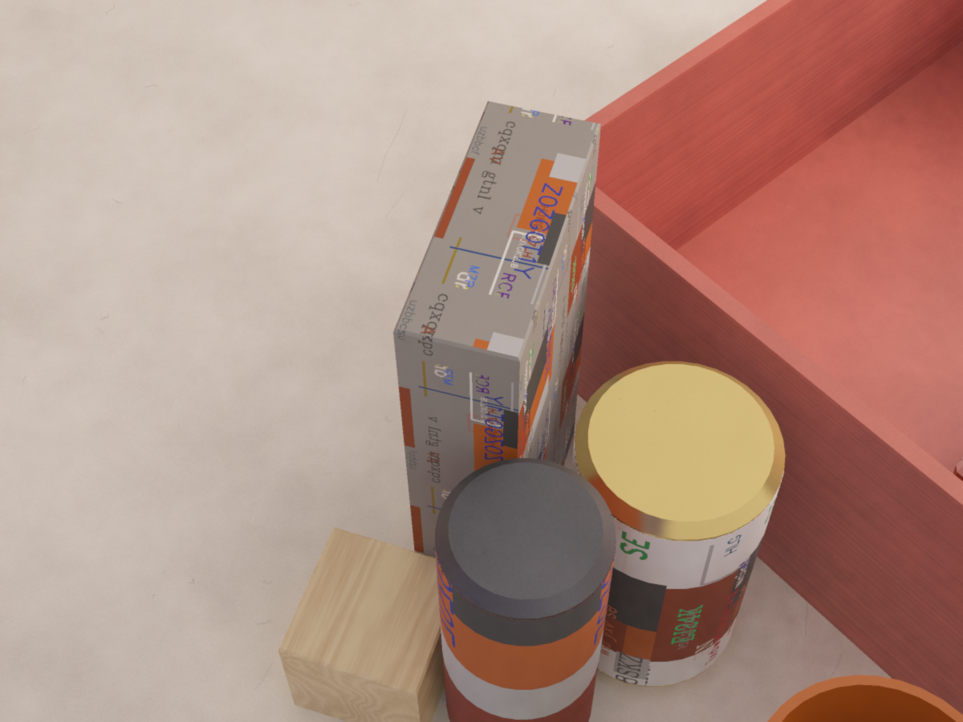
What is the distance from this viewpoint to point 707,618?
0.478 m

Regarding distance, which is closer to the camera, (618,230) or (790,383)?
(790,383)

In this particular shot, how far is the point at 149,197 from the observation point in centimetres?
66.5

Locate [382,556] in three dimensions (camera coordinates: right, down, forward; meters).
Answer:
(-0.035, 0.069, 0.500)

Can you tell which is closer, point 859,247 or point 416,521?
point 416,521

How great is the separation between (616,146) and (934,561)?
0.193 meters

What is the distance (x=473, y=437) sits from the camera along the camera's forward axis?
428 millimetres

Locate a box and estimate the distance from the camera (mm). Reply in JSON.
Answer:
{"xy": [498, 308], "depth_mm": 398}

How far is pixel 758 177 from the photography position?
0.652 metres

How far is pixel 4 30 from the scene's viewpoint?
2.402ft

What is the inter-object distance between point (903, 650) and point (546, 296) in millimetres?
205

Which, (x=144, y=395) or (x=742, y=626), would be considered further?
(x=144, y=395)

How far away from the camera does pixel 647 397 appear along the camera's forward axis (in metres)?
0.451

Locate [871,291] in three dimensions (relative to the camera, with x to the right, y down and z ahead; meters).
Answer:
(0.173, -0.031, 0.626)

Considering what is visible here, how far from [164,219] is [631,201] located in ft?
0.731

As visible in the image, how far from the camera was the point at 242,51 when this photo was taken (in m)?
0.722

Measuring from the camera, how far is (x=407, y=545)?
558 millimetres

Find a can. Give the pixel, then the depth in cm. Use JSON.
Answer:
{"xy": [677, 511], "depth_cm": 42.7}

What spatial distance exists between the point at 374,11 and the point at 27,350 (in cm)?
25.9
